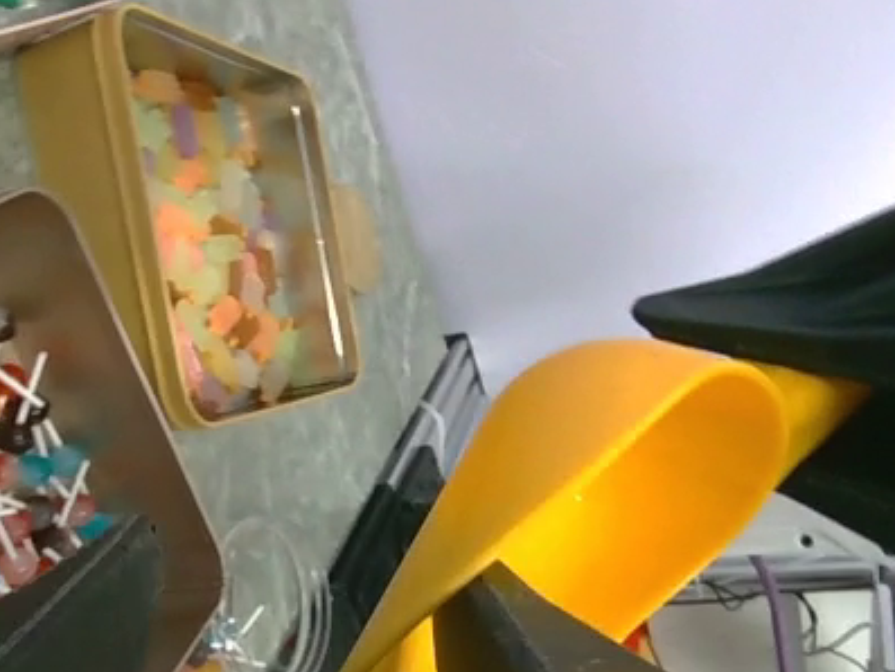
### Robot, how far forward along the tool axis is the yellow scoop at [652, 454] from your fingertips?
1.4 in

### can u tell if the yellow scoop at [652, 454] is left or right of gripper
Right

